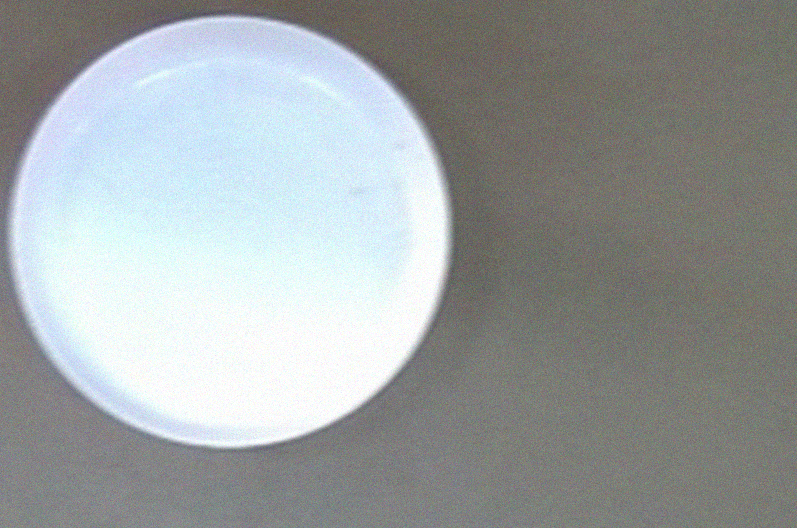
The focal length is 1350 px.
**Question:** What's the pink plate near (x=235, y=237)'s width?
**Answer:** ~0.187 meters

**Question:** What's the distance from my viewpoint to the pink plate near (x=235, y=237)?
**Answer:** ~0.587 meters

